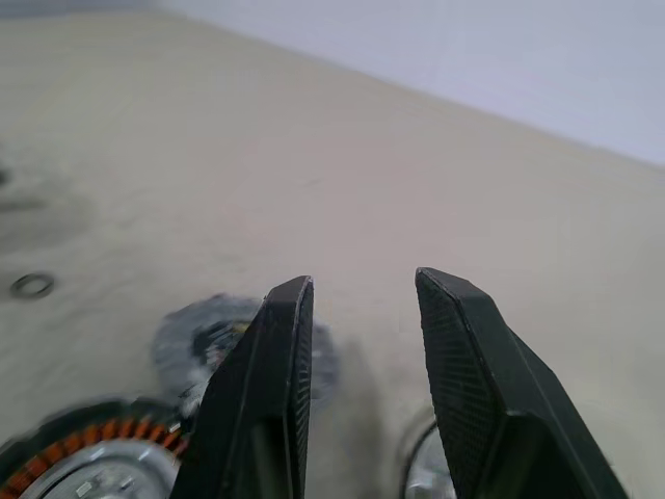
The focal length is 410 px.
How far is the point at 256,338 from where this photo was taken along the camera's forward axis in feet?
0.232

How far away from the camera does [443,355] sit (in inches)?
3.11

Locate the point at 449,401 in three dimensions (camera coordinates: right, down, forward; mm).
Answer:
(23, 28, 75)

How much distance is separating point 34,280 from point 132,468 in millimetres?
155

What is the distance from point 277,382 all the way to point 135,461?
0.396 ft

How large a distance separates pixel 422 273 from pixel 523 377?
0.038 metres

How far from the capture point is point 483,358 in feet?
0.210

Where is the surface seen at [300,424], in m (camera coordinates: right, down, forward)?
(-0.004, 0.028, 0.066)

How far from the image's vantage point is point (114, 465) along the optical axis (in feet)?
0.481

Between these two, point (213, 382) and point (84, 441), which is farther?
point (84, 441)

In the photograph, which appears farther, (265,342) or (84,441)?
(84,441)

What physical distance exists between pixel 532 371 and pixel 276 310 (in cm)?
4.4

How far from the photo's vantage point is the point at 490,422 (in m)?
0.060

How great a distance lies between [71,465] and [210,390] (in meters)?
0.120

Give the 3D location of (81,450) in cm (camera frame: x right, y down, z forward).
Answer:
(-8.9, 7.3, 14.9)

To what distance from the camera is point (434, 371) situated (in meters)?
0.085

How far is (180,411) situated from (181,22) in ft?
3.282

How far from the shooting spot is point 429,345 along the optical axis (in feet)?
0.293

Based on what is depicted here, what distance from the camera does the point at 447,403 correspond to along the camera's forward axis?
7.6 centimetres

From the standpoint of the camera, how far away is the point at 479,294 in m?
0.077
